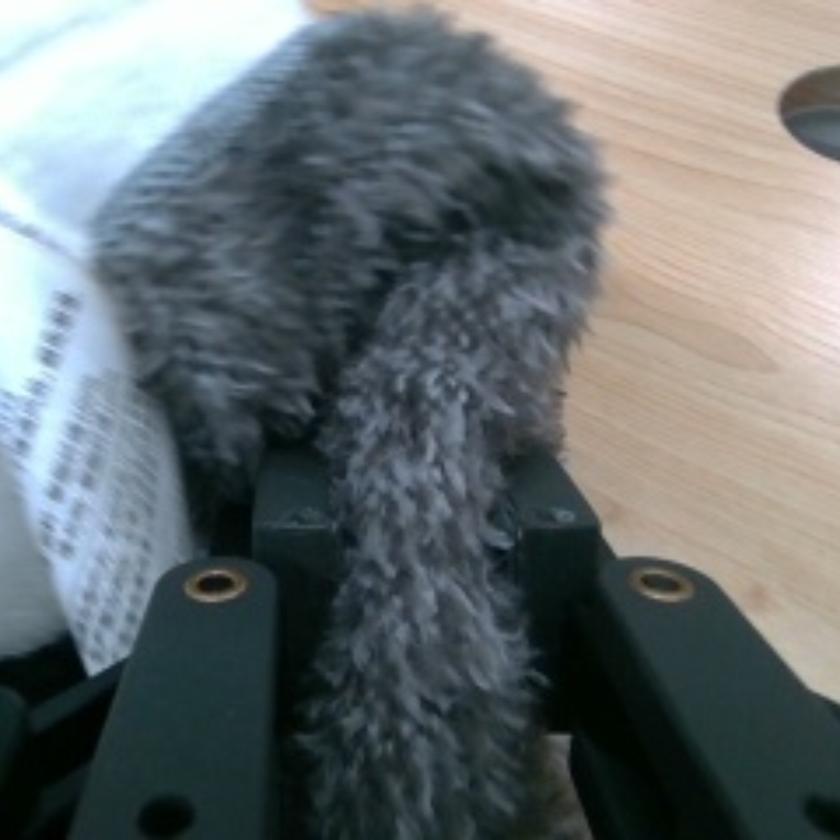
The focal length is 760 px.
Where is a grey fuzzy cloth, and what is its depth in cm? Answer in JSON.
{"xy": [351, 253], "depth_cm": 8.8}
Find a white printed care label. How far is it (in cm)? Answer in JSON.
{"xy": [78, 421], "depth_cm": 8.3}
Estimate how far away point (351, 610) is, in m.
0.076
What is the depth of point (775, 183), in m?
0.220
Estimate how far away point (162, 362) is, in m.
0.087
